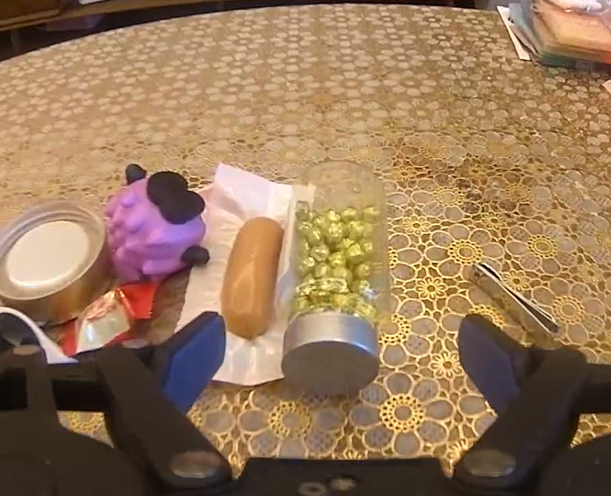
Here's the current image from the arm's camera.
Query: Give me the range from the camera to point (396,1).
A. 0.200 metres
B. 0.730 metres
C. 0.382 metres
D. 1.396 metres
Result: D.
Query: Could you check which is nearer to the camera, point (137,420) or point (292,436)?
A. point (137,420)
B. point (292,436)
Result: A.
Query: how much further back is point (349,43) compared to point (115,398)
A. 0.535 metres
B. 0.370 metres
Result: B.
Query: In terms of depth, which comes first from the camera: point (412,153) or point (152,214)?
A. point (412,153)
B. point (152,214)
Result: B.
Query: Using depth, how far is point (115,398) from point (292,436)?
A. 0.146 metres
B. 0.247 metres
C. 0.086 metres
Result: A.
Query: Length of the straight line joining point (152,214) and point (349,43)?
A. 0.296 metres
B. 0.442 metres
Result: A.
